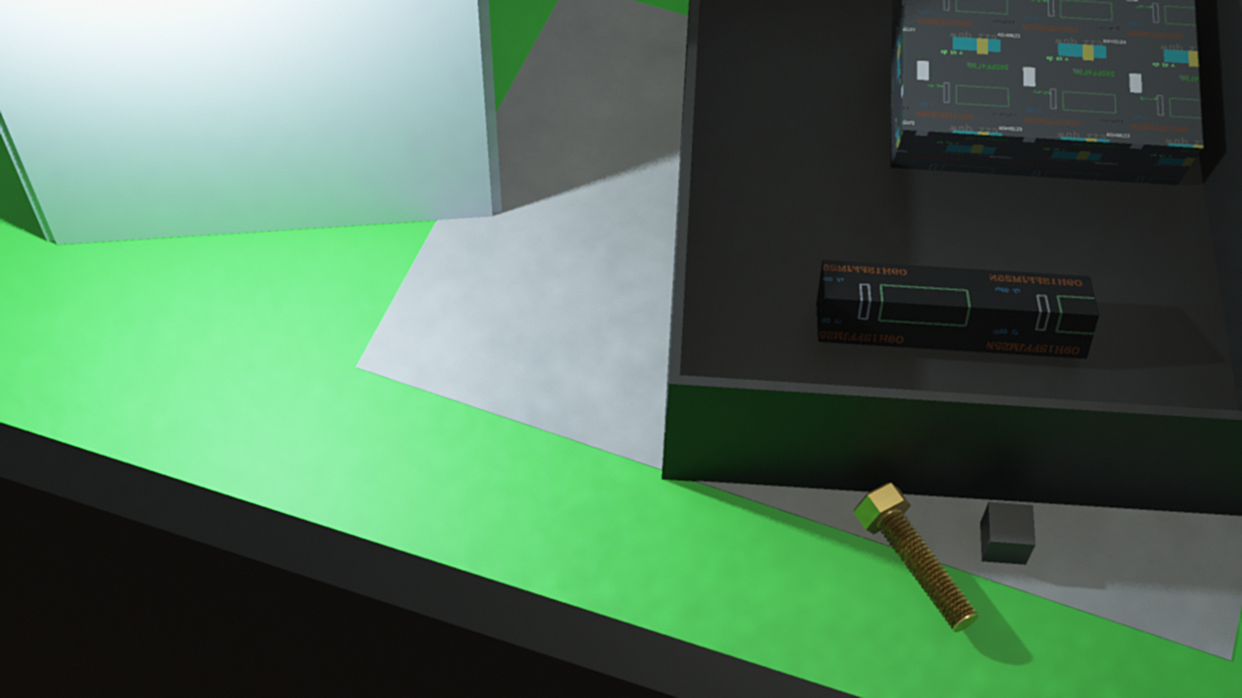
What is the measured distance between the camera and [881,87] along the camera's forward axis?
1.347 metres

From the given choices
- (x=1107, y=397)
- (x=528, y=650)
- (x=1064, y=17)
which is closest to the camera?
(x=528, y=650)

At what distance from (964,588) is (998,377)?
0.165 m

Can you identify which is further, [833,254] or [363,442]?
[833,254]

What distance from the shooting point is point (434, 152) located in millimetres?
1206

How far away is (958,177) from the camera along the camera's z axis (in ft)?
4.261

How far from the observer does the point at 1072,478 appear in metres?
1.119

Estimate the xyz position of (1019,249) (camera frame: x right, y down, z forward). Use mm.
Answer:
(291, -73, 1263)

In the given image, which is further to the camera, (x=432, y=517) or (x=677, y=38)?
(x=677, y=38)

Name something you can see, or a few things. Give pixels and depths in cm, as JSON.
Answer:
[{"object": "cube", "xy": [1007, 533], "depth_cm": 110.4}]

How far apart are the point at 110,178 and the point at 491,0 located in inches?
14.08

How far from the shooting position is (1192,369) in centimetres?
120.8

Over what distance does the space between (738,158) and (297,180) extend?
32.9 cm

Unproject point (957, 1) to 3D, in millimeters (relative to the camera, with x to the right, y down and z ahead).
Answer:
(249, -258, 1283)

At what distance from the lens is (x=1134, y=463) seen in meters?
1.099

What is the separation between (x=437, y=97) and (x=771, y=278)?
27.3 centimetres

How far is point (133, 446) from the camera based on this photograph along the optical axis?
1161 mm

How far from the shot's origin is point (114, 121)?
1.149 metres
